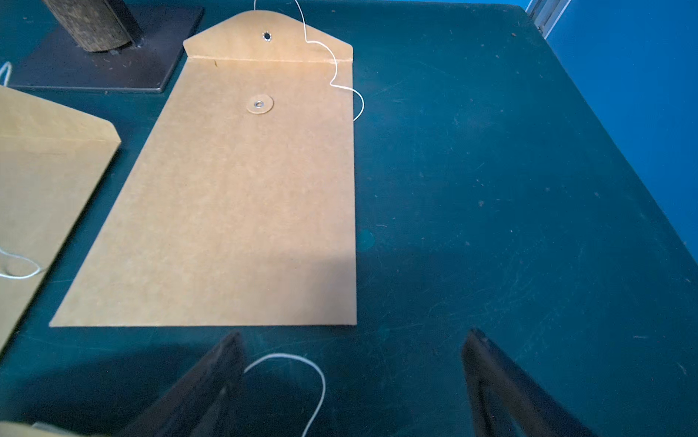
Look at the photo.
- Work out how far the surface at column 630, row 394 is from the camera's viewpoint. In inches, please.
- Around 5.6 in.
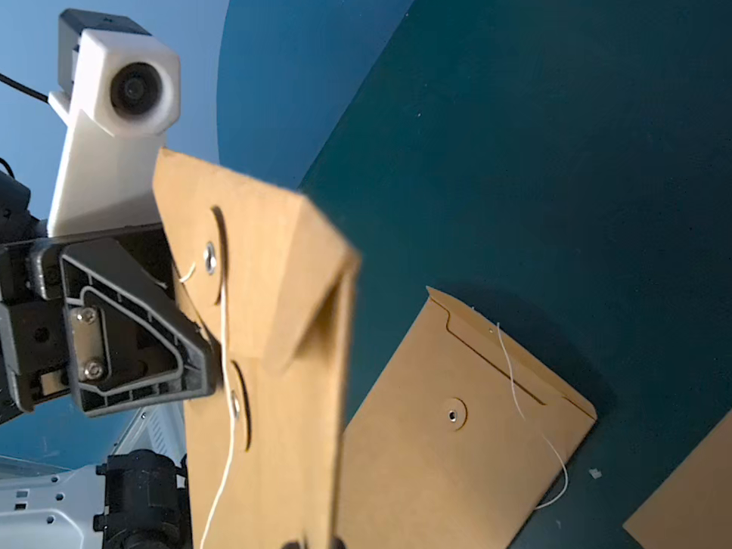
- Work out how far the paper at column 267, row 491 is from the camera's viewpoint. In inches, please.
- Around 4.8 in.
